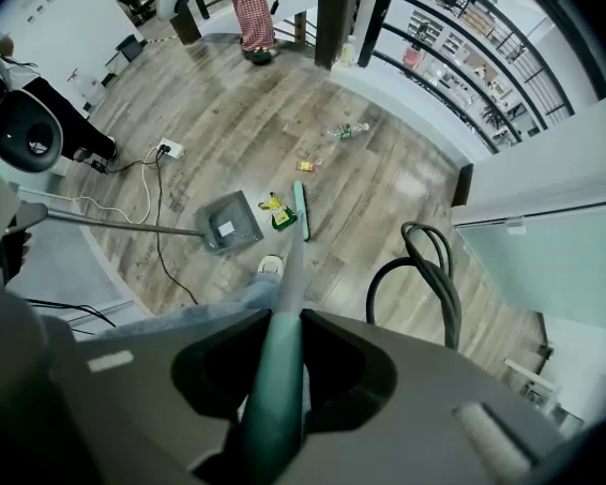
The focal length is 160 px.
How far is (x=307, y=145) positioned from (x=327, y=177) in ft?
0.612

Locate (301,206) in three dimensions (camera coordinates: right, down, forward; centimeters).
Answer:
(-0.5, -14.2, 62.2)

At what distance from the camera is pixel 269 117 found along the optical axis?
2.249ft

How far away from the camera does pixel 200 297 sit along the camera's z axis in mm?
681

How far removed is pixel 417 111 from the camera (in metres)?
0.629

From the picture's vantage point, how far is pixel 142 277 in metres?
0.663

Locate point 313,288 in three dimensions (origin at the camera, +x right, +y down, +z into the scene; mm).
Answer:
(46, 203, 703)

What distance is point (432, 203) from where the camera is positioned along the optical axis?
0.731 metres

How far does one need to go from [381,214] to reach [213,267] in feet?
2.682

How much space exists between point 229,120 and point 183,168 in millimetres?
356

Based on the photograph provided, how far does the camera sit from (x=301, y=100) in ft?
2.270

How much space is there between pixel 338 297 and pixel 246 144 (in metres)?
0.846

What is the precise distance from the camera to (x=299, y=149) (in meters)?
0.695

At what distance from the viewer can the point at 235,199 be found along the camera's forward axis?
2.234ft

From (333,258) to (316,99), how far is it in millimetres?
844

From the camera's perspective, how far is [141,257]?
66.1 centimetres

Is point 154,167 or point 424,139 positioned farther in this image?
point 424,139

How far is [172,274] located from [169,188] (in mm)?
453

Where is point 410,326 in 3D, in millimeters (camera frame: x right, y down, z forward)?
(567, 439, 728)
